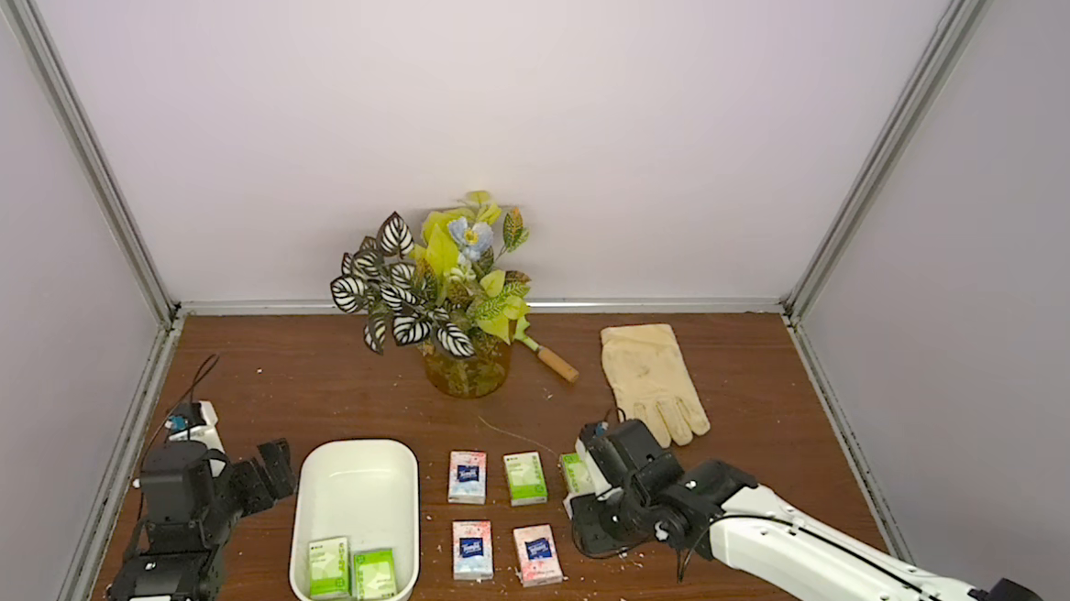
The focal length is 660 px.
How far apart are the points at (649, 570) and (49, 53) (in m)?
1.071
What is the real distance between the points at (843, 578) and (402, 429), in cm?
70.2
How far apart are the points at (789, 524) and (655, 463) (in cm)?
14.3
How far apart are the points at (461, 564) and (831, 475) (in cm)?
59.1
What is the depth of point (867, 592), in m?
0.473
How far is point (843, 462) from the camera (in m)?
1.032
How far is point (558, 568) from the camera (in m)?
0.891
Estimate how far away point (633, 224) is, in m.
1.130
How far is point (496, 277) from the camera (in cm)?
92.7
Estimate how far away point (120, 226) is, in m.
1.099
